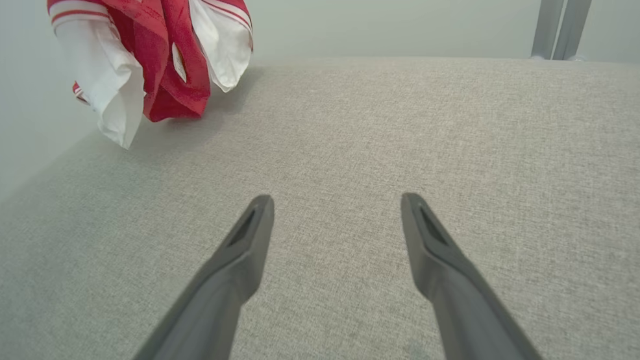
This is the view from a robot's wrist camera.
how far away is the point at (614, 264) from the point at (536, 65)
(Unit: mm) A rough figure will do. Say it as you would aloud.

two hundred fifty-seven millimetres

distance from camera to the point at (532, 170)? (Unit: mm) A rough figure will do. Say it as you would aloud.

two hundred nineteen millimetres

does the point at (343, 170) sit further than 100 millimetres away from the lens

yes

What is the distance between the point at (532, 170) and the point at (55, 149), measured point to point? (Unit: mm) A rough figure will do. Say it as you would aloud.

nine hundred ten millimetres

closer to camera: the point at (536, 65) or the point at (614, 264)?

the point at (614, 264)

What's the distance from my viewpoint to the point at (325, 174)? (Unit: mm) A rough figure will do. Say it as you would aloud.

two hundred sixty-four millimetres

